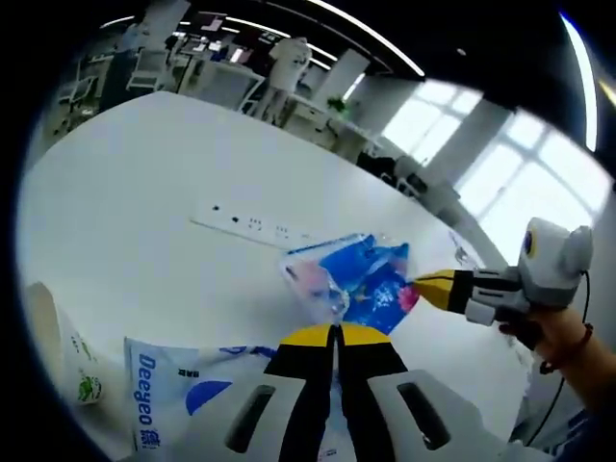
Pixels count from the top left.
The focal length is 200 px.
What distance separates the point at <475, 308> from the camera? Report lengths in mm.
Along the camera's viewing axis, the point at <475, 308> is 138 mm out.
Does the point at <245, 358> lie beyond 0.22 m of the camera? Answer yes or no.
No.
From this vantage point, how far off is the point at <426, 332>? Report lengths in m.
Along the camera's viewing axis, the point at <426, 332> is 0.315 m out.
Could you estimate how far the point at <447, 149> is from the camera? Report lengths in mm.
The z-distance from the camera to the point at <447, 149> is 2391 mm.
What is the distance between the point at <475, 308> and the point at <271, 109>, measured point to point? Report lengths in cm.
The distance from the point at <475, 308> to the point at <271, 109> is 256.7 cm.
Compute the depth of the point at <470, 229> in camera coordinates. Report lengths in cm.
The point at <470, 229> lies at roughly 193.1 cm from the camera.
